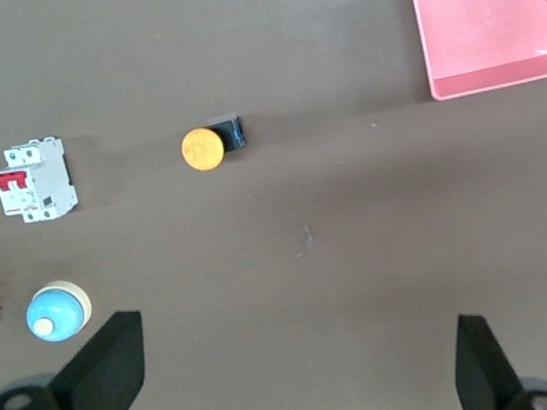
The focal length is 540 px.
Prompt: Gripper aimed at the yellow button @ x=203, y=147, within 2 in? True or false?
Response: False.

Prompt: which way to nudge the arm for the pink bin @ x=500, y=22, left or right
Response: Hmm, right.

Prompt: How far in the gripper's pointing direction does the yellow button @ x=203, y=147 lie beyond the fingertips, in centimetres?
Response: Still 32.0 cm.

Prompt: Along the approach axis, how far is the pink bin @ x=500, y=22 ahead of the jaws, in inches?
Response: 14.9 in in the pointing direction.

